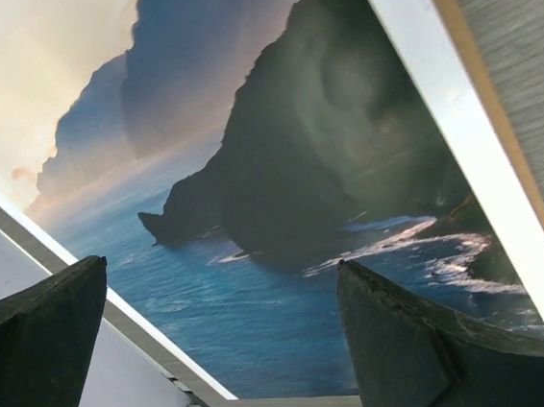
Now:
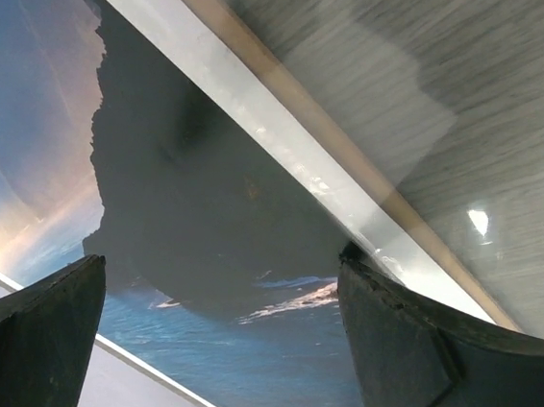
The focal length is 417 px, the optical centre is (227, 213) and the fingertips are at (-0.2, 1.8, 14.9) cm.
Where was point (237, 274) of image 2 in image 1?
[329, 217]
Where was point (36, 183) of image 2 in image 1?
[156, 117]
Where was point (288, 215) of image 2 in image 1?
[410, 151]
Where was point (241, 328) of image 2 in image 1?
[303, 282]
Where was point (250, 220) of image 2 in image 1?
[369, 157]
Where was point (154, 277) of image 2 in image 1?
[233, 226]
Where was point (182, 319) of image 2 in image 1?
[241, 275]
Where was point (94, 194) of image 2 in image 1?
[219, 130]
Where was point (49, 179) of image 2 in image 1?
[174, 113]
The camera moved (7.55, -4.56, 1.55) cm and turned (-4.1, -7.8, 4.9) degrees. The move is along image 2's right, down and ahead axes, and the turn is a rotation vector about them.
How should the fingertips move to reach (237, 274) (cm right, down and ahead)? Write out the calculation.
Same point in image 1: (329, 217)
Lens distortion: small
Corrected for the turn = (329, 217) rotated by (4.1, 7.8, -4.9) degrees = (391, 175)
Disparity in x = 391 - 237 = 154 px
Pixels from centre = 391 - 227 = 164 px
Depth = (focal length * move right - pixels from centre * move ahead) / disparity = (417 * 7.55 - 164 * 1.55) / 154 = (3148.35 - 254.2) / 154 = 2894.15 / 154 = 18.8 cm
Right of the camera = (x - centre x) * depth / focal length = (237 - 227) * 18.8 / 417 = 0.5 cm
Down from the camera = (y - centre y) * depth / focal length = (274 - 213) * 18.8 / 417 = 2.8 cm
From the fingertips = (right, down, depth) - fingertips = (0.5, 2.8, 18.8) - (-0.2, 1.8, 14.9) = (0.7, 1.0, 3.9) cm
Between the fingers? no
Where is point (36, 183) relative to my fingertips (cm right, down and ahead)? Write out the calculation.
Same point in image 1: (156, 117)
Lens distortion: small
Corrected for the turn = (156, 117) rotated by (4.1, 7.8, -4.9) degrees = (203, 91)
Disparity in x = 203 - 36 = 167 px
Pixels from centre = 203 - 227 = -24 px
Depth = (focal length * move right - pixels from centre * move ahead) / disparity = (417 * 7.55 - (-24) * 1.55) / 167 = (3148.35 - (-37.2)) / 167 = 3185.55 / 167 = 19.1 cm
Right of the camera = (x - centre x) * depth / focal length = (36 - 227) * 19.1 / 417 = -8.7 cm
Down from the camera = (y - centre y) * depth / focal length = (183 - 213) * 19.1 / 417 = -1.4 cm
From the fingertips = (right, down, depth) - fingertips = (-8.7, -1.4, 19.1) - (-0.2, 1.8, 14.9) = (-8.5, -3.2, 4.2) cm
Between the fingers? no
